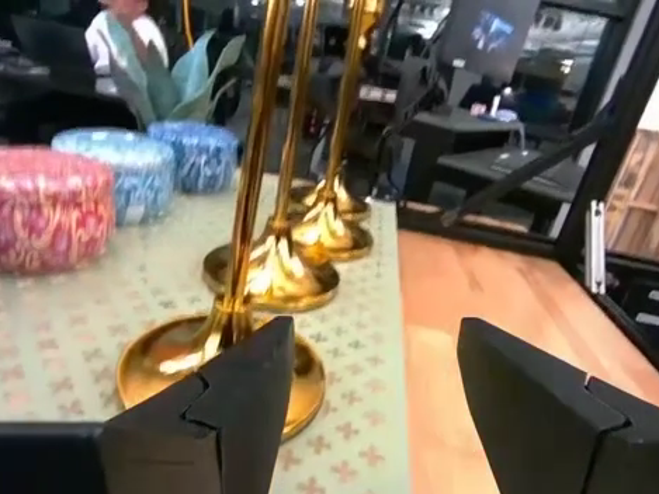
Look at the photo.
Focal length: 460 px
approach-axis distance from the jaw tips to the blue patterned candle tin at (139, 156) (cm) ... 15.9
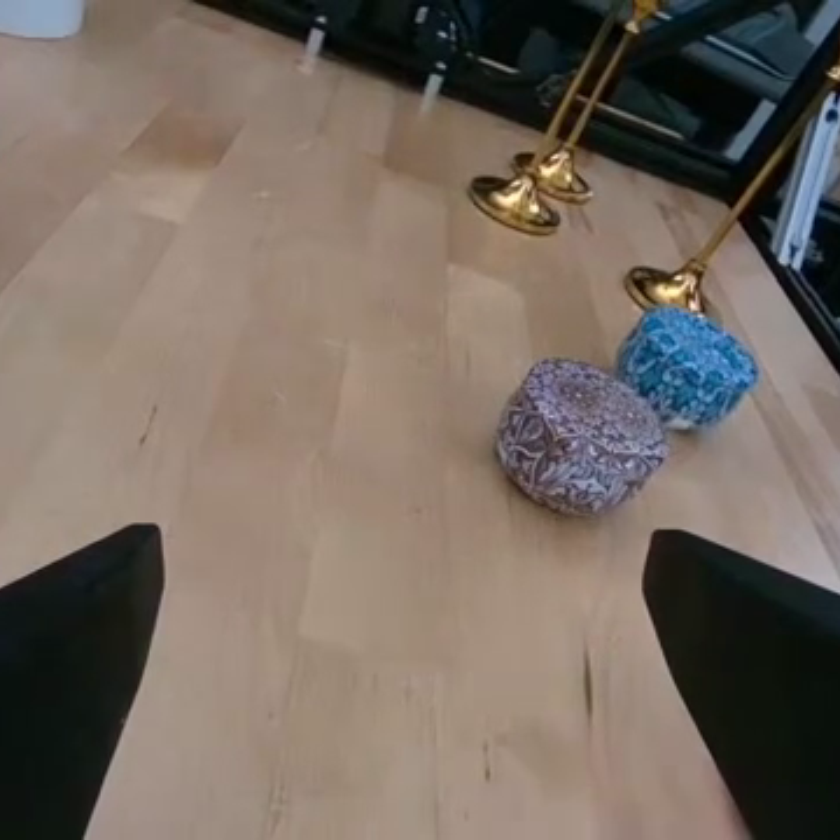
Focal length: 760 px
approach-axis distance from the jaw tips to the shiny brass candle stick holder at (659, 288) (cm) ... 39.7
